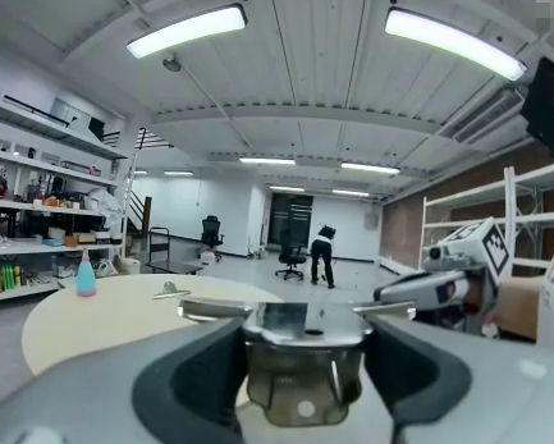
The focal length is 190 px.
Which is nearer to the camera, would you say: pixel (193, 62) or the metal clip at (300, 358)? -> the metal clip at (300, 358)
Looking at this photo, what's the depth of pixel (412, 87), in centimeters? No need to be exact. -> 164 centimeters
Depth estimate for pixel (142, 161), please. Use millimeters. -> 5410 millimeters
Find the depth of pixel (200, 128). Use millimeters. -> 3453 millimeters
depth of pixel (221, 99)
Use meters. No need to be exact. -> 2.55 meters
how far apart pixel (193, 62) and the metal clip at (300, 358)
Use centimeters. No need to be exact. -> 274 centimeters
